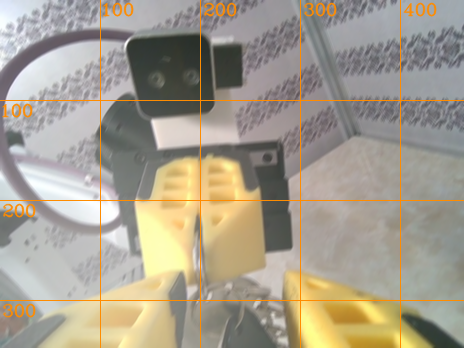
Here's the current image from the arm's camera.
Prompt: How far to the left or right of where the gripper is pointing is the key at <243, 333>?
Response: I'd say 0.3 cm to the right.

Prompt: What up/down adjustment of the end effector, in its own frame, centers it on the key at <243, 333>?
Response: Just 2.2 cm down.

